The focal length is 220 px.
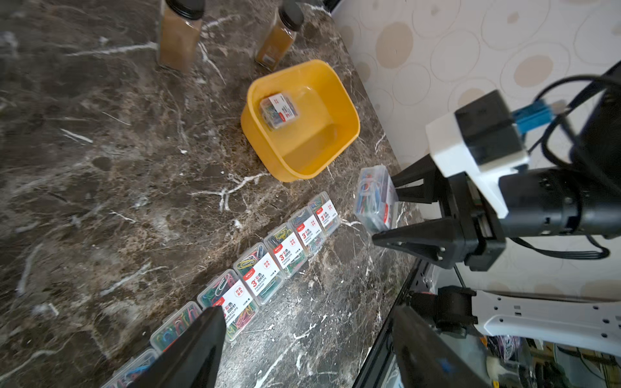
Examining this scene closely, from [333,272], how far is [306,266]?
0.066 meters

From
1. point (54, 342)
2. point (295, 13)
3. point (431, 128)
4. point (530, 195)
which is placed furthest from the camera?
point (295, 13)

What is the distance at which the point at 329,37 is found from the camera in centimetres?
59.0

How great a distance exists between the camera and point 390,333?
0.478m

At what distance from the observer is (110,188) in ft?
0.813

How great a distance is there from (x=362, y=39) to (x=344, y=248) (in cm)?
58.8

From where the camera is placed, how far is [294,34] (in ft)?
1.201

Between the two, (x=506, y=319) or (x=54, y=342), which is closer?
(x=54, y=342)

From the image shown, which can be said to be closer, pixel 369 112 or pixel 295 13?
pixel 295 13

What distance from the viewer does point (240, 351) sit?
29.3 centimetres

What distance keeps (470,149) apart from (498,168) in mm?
24

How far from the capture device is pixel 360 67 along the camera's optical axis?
27.37 inches

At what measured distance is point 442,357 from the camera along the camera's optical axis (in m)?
0.065

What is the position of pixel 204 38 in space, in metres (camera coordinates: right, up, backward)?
(-0.172, 0.243, -0.362)

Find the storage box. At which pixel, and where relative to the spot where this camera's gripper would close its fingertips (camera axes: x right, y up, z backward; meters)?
(302,157), offset (-0.011, 0.117, -0.334)

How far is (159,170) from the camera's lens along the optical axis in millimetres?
281

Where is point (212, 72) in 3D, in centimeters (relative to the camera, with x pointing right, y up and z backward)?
(-15.7, 18.7, -35.7)

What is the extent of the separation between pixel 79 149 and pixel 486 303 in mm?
660
